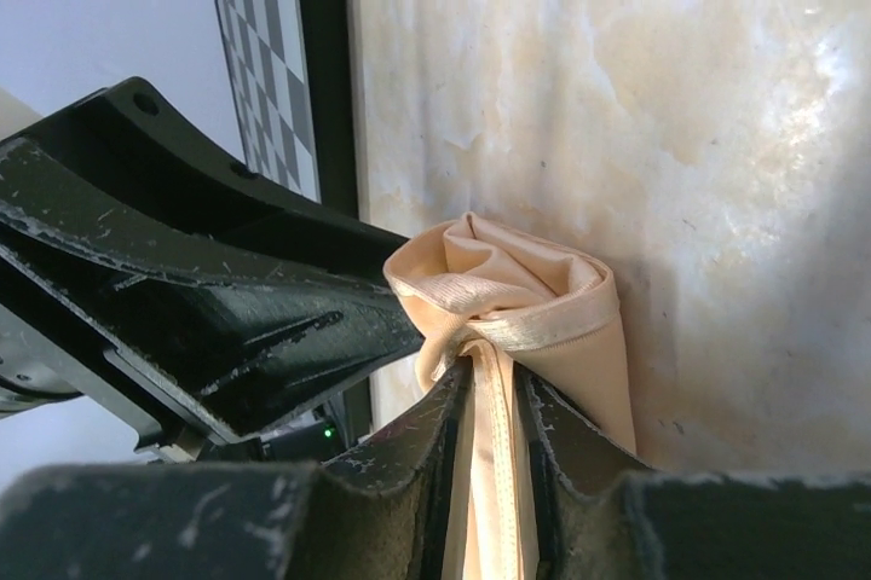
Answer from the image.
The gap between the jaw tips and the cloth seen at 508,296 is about 3.3 centimeters.
